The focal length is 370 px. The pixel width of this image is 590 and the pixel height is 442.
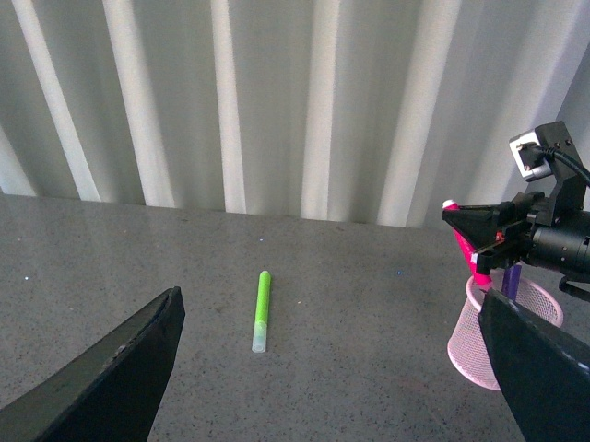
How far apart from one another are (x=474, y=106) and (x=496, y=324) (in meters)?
0.591

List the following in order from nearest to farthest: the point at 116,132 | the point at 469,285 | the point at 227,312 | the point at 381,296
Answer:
the point at 469,285 < the point at 227,312 < the point at 381,296 < the point at 116,132

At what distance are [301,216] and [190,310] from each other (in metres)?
0.302

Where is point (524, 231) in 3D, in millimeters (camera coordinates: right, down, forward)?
(197, 5, 313)

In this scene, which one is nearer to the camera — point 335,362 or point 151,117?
point 335,362

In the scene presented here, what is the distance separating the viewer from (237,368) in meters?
0.403

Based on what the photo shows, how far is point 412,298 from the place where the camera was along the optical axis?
0.515 metres

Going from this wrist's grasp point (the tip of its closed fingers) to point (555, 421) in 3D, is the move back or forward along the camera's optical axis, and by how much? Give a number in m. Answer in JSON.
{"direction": "back", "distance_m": 0.027}

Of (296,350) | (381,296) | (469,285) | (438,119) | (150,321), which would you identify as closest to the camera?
(150,321)

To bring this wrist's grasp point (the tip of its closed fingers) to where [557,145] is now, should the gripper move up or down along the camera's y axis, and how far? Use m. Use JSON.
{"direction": "up", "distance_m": 0.085}

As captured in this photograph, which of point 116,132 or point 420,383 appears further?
point 116,132

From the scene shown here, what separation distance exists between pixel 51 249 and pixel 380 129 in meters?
0.566

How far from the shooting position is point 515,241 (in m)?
0.311

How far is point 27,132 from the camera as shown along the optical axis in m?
0.669

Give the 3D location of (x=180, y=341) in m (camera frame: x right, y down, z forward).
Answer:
(-0.135, 0.136, 0.433)

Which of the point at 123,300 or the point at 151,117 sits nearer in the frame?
the point at 123,300

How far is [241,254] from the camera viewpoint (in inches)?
23.16

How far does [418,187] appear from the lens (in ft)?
2.104

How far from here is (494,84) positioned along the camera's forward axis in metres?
0.565

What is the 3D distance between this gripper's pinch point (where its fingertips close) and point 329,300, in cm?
41.3

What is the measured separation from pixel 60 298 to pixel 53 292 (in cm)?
1.9

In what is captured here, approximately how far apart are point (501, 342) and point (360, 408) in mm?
320

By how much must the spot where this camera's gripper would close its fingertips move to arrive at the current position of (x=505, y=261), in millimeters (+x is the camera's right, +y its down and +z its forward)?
(173, 9, 214)

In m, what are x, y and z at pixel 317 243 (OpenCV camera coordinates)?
(0.039, 0.029, 0.625)

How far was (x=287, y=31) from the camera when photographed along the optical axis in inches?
21.37

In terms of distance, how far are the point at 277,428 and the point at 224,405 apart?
0.059 metres

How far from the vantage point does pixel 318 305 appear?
0.495 meters
